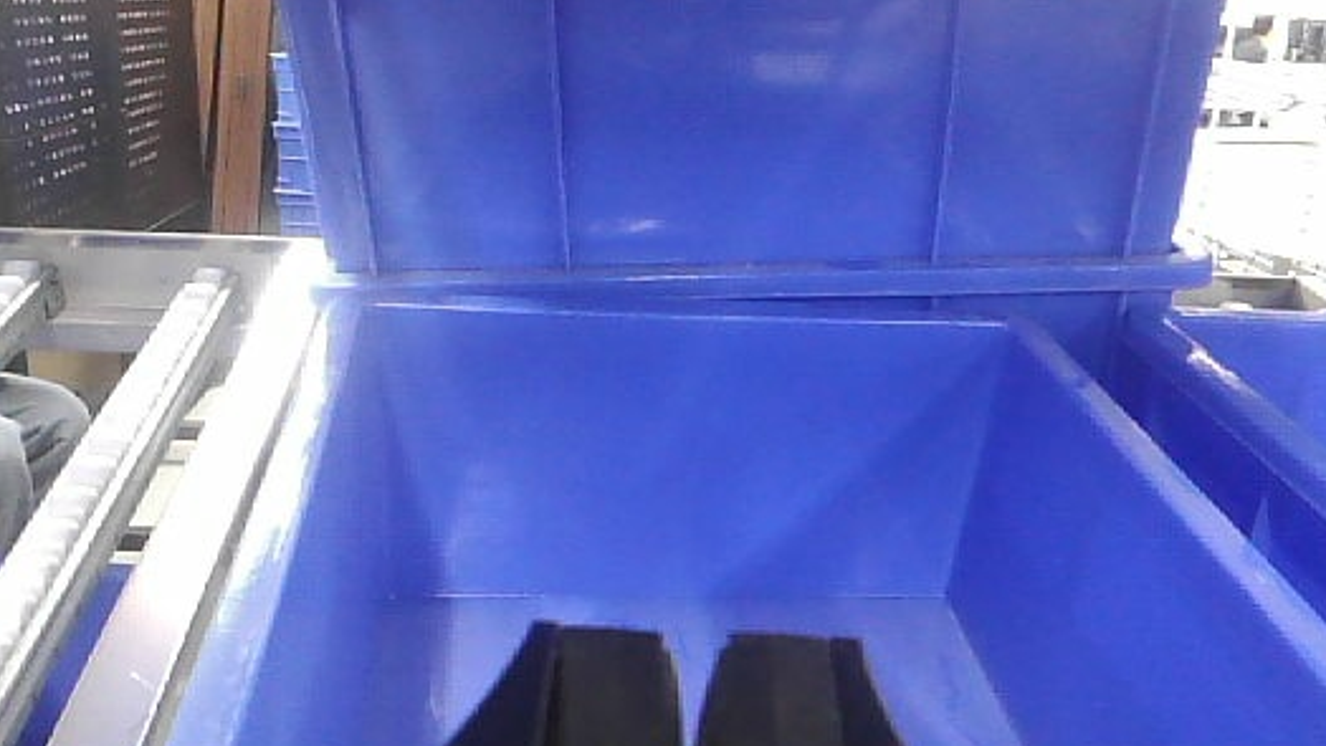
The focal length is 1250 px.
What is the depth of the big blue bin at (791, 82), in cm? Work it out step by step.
True size: about 42.4 cm
Edges: (297, 82), (1203, 82)
Size in pixels = 1203 - 297 = 906 px
Distance = focal length * true size / size in pixels = 1250 * 42.4 / 906 = 58.5 cm
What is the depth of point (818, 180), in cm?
61.3
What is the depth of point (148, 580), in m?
0.446
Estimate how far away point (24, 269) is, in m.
1.000
